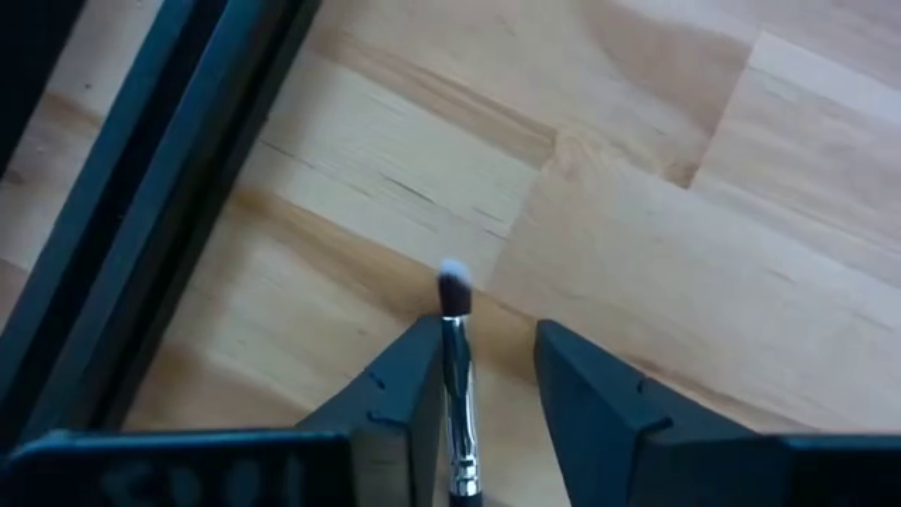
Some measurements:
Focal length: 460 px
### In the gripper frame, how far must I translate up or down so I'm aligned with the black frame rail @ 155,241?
Up by 0.026 meters

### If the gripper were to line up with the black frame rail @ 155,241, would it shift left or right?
Left

